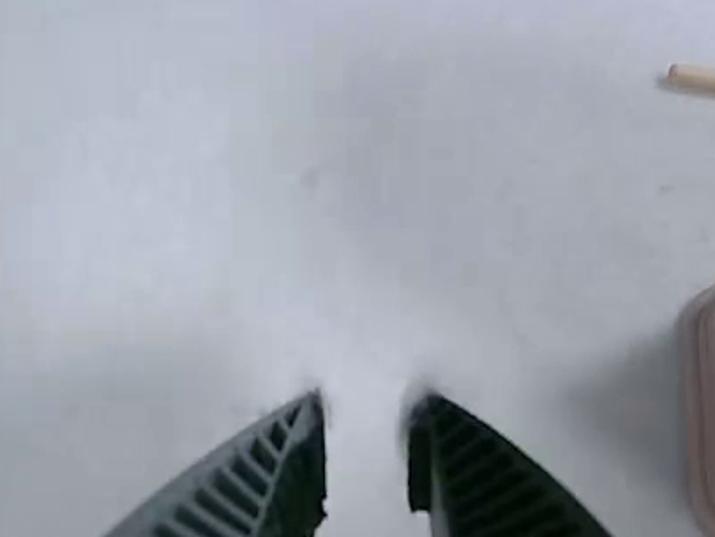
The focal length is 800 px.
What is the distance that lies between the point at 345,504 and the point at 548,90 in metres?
0.129

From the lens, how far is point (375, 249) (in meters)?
0.218

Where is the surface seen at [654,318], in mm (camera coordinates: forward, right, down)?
(214, 78, 13)

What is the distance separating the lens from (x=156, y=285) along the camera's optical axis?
0.209 meters

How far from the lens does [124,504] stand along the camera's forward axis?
194mm

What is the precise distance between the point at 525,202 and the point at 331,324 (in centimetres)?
6.4

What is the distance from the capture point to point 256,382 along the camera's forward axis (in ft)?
0.675

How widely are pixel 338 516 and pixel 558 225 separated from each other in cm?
9.7

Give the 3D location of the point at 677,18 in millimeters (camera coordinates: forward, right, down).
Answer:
(242, 96, -75)

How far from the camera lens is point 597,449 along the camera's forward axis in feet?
0.667

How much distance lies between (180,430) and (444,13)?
0.468 feet

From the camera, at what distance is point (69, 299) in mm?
209

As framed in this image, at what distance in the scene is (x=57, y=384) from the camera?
200 millimetres

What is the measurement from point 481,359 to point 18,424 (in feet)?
0.381

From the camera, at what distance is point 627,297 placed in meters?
0.215

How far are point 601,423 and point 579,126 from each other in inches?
3.29

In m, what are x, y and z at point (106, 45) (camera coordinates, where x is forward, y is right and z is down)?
(0.234, -0.073, -0.065)

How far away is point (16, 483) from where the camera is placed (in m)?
0.193
